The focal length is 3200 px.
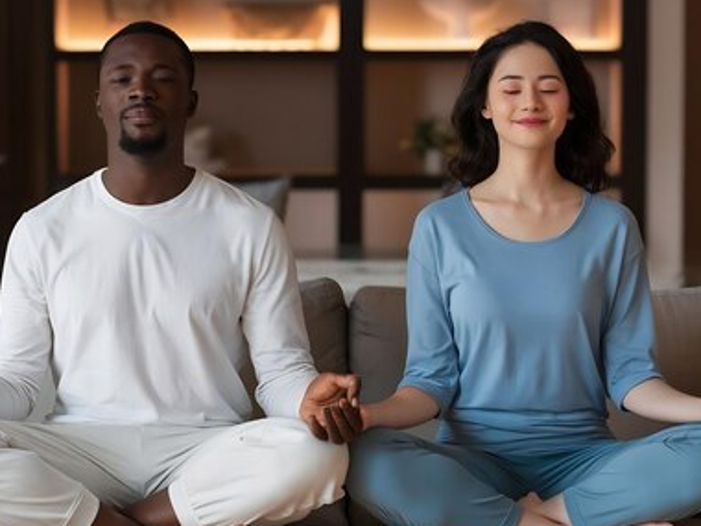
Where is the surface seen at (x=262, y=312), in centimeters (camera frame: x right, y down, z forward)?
(-15, 8, 543)

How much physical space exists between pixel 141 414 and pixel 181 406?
0.23ft

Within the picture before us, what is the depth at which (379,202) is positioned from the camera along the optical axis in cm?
1381

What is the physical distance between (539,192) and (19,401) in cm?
99

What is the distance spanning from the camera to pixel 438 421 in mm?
6071

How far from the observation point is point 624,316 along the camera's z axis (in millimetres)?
5518

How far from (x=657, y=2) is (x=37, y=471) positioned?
27.7ft

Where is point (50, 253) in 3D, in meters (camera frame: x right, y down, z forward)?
(-0.51, -0.02, 5.43)

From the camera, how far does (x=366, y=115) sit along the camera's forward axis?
1387 cm

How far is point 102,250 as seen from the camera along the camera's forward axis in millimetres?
5424

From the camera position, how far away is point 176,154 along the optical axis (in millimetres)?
5497

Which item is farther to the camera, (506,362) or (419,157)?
(419,157)

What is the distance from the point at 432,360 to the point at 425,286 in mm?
141

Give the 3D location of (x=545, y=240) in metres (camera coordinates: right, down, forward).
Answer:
(0.34, -0.04, 5.53)

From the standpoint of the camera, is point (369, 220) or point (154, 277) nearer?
point (154, 277)

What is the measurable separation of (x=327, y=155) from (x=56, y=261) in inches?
347

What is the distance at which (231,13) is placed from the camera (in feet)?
45.7

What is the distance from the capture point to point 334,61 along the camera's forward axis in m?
13.8

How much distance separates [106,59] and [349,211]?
826 centimetres

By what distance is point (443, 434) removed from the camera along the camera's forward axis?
5556 mm

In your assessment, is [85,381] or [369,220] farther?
[369,220]
